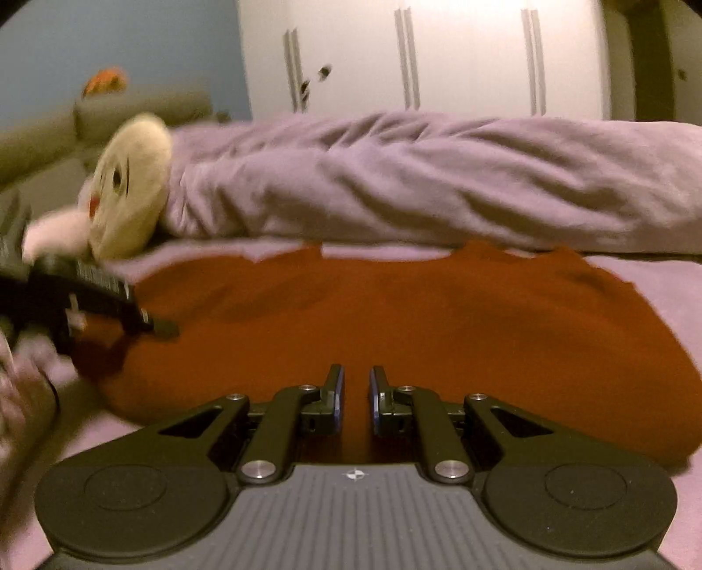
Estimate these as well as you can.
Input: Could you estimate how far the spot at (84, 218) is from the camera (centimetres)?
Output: 54.0 centimetres
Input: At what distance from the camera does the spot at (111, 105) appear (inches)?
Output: 36.8 inches
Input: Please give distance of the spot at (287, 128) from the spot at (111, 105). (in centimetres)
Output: 107.4 centimetres
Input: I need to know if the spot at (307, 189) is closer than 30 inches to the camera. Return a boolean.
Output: true
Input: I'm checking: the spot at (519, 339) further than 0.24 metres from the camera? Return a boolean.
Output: false
